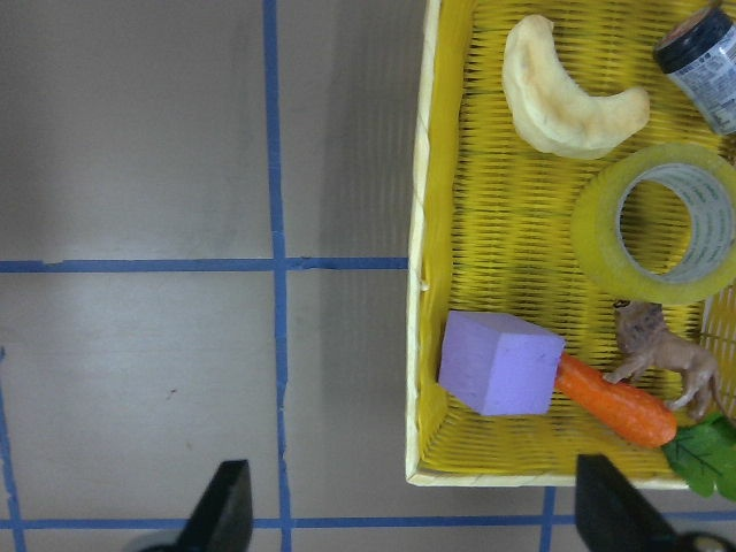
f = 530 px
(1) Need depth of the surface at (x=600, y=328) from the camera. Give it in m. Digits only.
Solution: 0.442
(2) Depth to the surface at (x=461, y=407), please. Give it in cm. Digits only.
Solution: 44.7
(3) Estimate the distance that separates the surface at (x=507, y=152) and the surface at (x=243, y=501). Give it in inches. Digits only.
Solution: 13.4
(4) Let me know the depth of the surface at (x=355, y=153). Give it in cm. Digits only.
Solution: 41.3
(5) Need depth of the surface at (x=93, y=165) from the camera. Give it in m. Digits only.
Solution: 0.410
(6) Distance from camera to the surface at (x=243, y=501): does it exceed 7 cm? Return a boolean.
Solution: True
